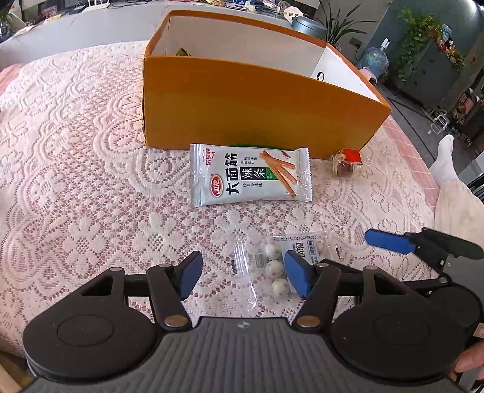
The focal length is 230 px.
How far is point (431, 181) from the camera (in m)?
0.416
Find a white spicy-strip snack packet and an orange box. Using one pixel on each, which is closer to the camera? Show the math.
White spicy-strip snack packet: at (226, 175), depth ≈ 22.9 cm
Orange box: at (247, 85), depth ≈ 18.6 cm
Comparison: 18.6 < 22.9
Closer: orange box
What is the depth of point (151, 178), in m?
0.223
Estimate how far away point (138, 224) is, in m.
0.195
